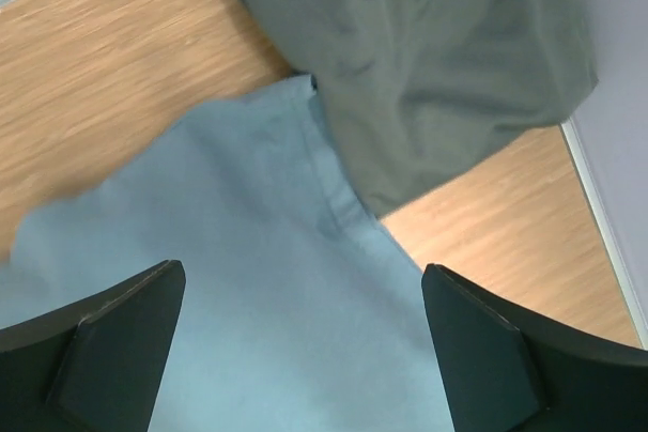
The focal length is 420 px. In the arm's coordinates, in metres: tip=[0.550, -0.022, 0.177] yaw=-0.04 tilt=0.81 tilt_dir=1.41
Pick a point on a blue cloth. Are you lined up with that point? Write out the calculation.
Blue cloth: at (302, 371)
Where the gripper would land if lowered vertically: (275, 231)
Gap right in the image ~ 0.020 m
Gap up in the image ~ -0.110 m
Image right, in the arm's axes = (cos(yaw), sin(yaw)) = (cos(-0.04), sin(-0.04)) = (0.999, -0.040)
Image up, in the arm's axes = (-sin(yaw), cos(yaw)) = (0.040, 0.999)
Move = gap right * image right + gap up * image up = 0.020 * (0.999, -0.040) + (-0.110) * (0.040, 0.999) = (0.016, -0.111) m
Goal = tip + move = (0.550, -0.022) + (0.016, -0.111) = (0.566, -0.133) m
Length of the move = sqrt(0.016**2 + (-0.111)**2) = 0.112 m
Lined up (within 0.02 m)? 0.112 >= 0.02, so no
